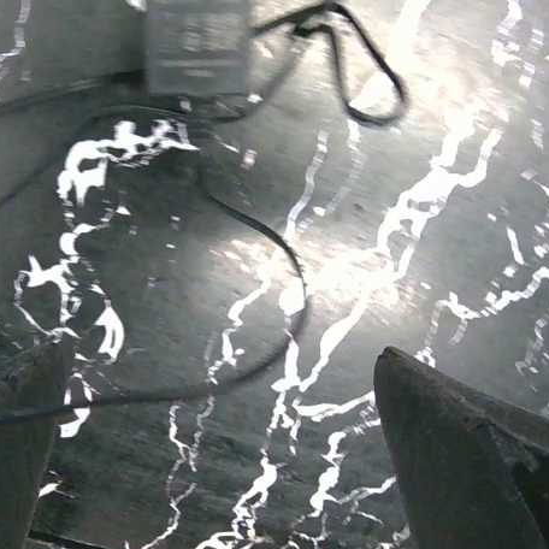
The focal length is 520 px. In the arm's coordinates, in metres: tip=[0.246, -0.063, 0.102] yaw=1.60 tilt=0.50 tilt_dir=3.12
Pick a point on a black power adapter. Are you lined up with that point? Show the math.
Black power adapter: pixel (199, 30)
Going straight down, the gripper lands at: (215, 262)
Gap right in the image ≈ -0.004 m
Gap up in the image ≈ 0.087 m
Image right, in the arm's axes = (cos(yaw), sin(yaw)) = (cos(1.60), sin(1.60)) = (-0.029, 1.000)
Image up, in the arm's axes = (-sin(yaw), cos(yaw)) = (-1.000, -0.029)
Move = gap right × image right + gap up × image up = -0.004 × (-0.029, 1.000) + 0.087 × (-1.000, -0.029) = (-0.087, -0.007) m
Target = tip + move = (0.246, -0.063) + (-0.087, -0.007) = (0.159, -0.070) m
Distance to move = √((-0.087)² + (-0.007)²) = 0.087 m
Lined up (within 0.02 m)? 0.087 ≥ 0.02, so no
